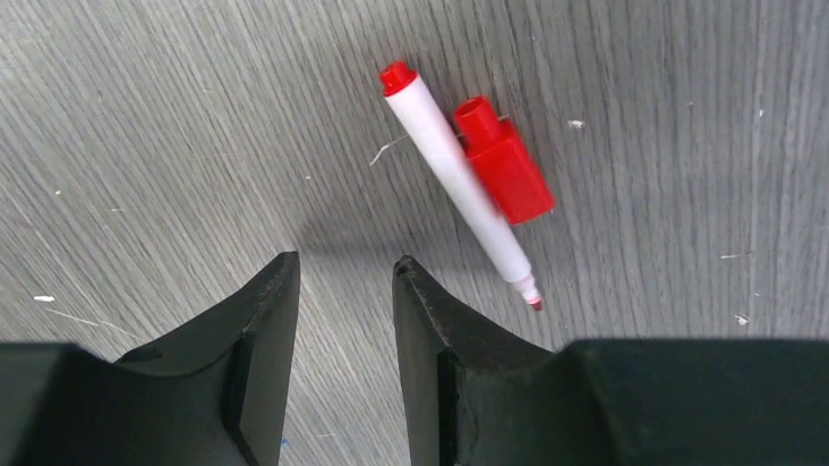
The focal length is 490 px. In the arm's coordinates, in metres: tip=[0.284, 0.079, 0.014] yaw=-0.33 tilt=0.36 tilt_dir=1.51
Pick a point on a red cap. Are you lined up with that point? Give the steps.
Red cap: at (500, 158)
Where the gripper would land: (344, 250)
Offset right in the picture ≈ 0.040 m
Offset up in the picture ≈ 0.040 m
Picture right, in the arm's axes = (cos(yaw), sin(yaw)) = (cos(-0.33), sin(-0.33)) = (0.946, -0.324)
Picture up, in the arm's axes = (-sin(yaw), cos(yaw)) = (0.324, 0.946)
Move = offset right · picture right + offset up · picture up = 0.040 · (0.946, -0.324) + 0.040 · (0.324, 0.946) = (0.051, 0.025) m
New position = tip + move = (0.284, 0.079) + (0.051, 0.025) = (0.335, 0.104) m
Length of the move = √(0.051² + 0.025²) = 0.057 m
Lined up (within 0.02 m)? 0.057 ≥ 0.02, so no
